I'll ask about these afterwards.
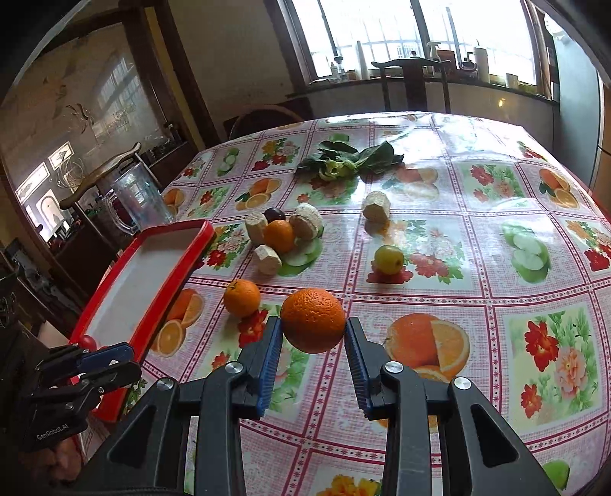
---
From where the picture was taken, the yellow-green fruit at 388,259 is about 0.192m away.
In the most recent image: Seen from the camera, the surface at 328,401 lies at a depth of 0.139m.
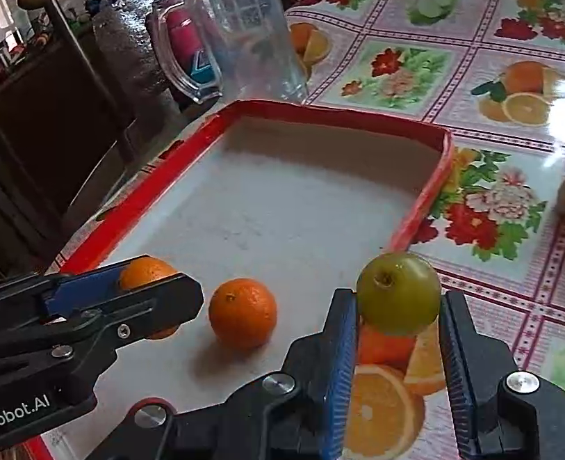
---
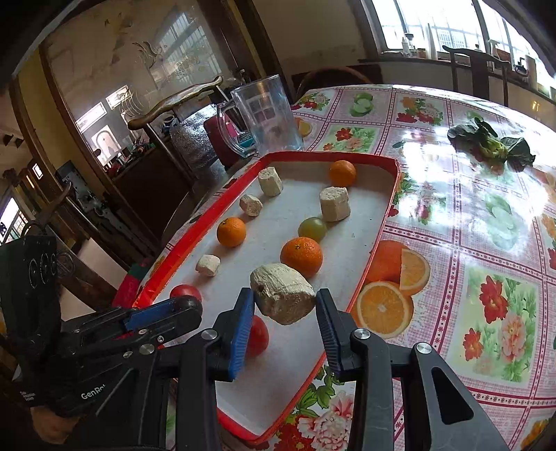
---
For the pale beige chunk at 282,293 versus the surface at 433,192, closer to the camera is the pale beige chunk at 282,293.
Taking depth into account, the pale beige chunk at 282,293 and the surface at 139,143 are 1.412m apart.
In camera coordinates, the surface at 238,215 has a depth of 0.284m.
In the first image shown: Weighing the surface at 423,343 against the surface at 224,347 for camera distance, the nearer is the surface at 423,343.
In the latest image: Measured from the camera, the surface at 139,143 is 1.011m away.
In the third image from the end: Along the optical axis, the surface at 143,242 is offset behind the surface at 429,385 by 0.304m.
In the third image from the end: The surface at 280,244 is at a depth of 0.244m.
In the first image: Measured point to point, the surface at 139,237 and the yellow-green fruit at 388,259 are 0.438m apart.
